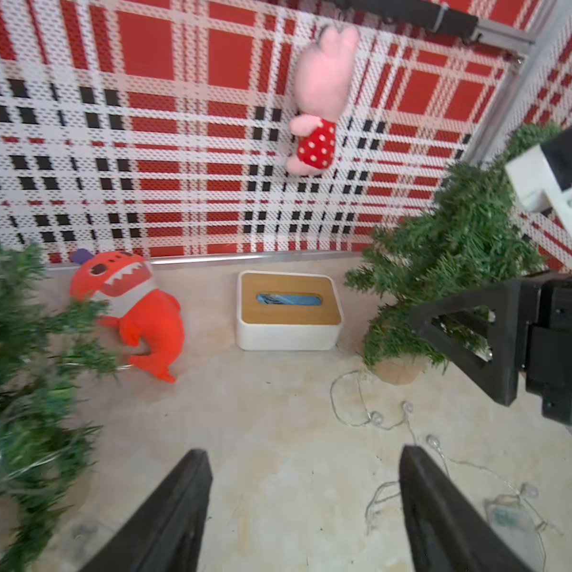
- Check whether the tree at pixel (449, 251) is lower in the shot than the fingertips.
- No.
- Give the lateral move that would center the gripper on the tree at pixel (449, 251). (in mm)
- Just about 181 mm to the right.
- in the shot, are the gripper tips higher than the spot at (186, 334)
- No.
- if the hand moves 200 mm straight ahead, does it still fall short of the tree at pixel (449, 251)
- Yes.
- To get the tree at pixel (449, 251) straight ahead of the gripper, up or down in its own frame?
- You'd move down.
